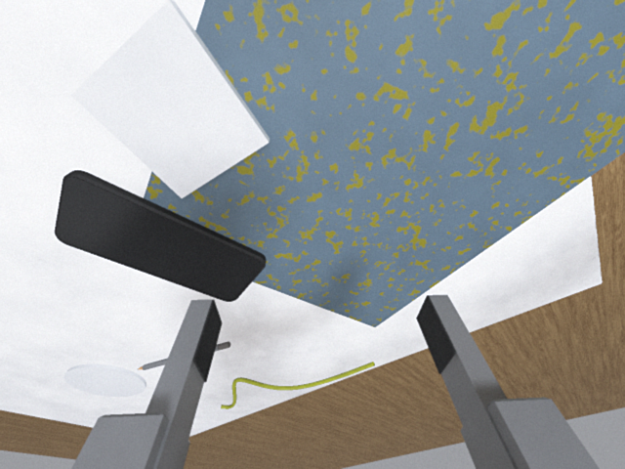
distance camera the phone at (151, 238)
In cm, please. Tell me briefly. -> The distance from the camera to the phone at (151, 238) is 19.2 centimeters.
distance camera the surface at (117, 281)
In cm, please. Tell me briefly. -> The distance from the camera to the surface at (117, 281) is 23.3 centimeters.
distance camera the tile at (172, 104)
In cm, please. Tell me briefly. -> The distance from the camera to the tile at (172, 104) is 13.7 centimeters.
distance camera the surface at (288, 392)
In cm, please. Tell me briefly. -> The distance from the camera to the surface at (288, 392) is 41.0 centimeters.
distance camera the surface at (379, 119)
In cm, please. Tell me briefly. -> The distance from the camera to the surface at (379, 119) is 15.4 centimeters.
